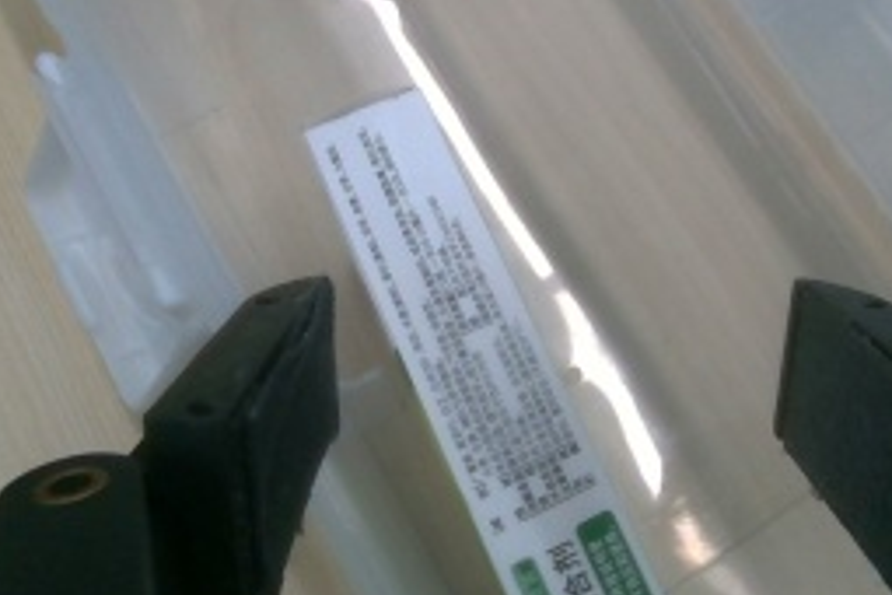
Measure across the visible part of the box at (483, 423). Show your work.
Actual size ≈ 2.6 cm
Edges: (441, 443), (561, 387)
Size in the image = √((561 − 441)² + (443 − 387)²) = 132 px
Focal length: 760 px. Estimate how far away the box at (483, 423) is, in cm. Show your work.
Distance from the camera = focal length × actual size / size in the image = 760 × 2.6 / 132 = 15.0 cm
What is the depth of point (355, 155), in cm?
15.7
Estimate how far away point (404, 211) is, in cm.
15.5
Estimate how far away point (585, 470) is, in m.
0.15
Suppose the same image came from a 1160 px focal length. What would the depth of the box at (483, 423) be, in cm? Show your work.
Distance from the camera = focal length × actual size / size in the image = 1160 × 2.6 / 132 = 22.8 cm
